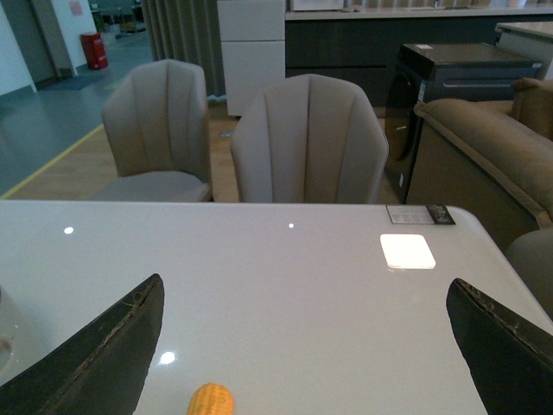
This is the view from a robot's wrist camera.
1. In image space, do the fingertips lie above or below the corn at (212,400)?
above
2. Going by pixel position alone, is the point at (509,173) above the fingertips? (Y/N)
Y
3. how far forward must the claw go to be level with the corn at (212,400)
14.3 cm
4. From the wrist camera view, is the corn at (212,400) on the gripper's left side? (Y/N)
Y
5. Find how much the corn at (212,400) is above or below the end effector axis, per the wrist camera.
29.5 cm down
